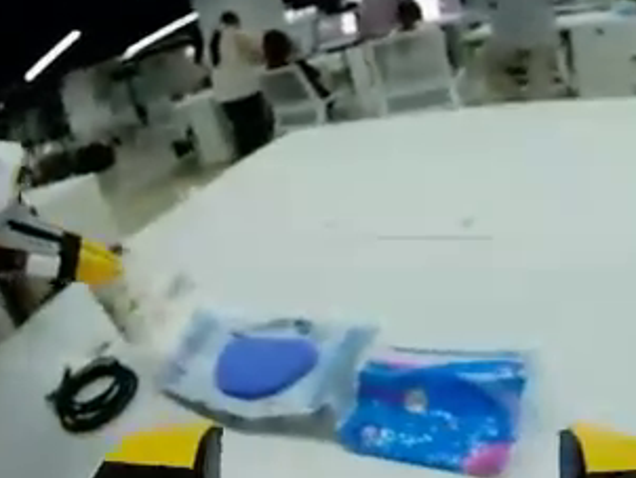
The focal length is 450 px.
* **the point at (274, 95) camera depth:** 3085 mm
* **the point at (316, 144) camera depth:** 1100 mm
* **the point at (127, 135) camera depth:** 4890 mm
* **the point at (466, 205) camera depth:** 579 mm
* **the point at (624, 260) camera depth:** 371 mm
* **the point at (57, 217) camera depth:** 1859 mm
